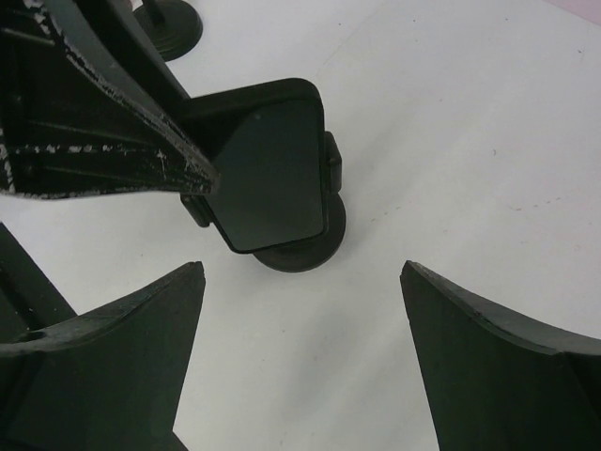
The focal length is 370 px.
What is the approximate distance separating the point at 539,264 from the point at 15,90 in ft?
1.395

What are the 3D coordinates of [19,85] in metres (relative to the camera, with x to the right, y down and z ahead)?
(-0.093, -0.047, 0.119)

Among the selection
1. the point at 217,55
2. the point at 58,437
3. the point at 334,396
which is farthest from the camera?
the point at 217,55

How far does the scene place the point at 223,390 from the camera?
34.3 cm

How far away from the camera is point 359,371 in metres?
0.343

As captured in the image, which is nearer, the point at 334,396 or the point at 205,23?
the point at 334,396

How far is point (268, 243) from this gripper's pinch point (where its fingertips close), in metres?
0.139

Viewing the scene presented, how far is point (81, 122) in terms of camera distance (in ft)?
0.437

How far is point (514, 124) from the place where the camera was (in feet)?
1.427

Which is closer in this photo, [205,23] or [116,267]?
[116,267]

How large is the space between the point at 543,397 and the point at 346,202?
1.158ft

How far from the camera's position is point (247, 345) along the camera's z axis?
1.173 ft

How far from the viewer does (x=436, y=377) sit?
0.366ft

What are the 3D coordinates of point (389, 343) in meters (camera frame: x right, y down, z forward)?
(0.081, 0.110, 0.350)

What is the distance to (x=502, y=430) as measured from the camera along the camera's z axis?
7.5cm

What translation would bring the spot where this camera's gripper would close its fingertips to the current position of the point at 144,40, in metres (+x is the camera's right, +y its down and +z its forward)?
(-0.069, -0.098, 0.009)

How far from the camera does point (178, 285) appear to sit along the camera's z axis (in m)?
0.122

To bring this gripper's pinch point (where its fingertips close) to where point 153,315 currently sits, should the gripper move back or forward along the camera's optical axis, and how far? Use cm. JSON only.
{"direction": "back", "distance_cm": 4.8}

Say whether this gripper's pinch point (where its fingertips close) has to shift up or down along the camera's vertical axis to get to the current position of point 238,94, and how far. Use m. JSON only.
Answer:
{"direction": "up", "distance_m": 0.077}

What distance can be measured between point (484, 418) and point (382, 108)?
1.389 feet

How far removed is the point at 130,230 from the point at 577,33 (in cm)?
61.8

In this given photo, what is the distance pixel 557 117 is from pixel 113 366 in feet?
1.706

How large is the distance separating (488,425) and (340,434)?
0.925 feet

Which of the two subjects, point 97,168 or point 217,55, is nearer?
point 97,168

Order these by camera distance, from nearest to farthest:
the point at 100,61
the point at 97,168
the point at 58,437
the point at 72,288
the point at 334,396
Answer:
1. the point at 58,437
2. the point at 100,61
3. the point at 97,168
4. the point at 334,396
5. the point at 72,288

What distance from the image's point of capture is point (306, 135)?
0.616 feet

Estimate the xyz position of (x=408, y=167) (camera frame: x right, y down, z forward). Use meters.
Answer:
(0.120, -0.070, 0.421)
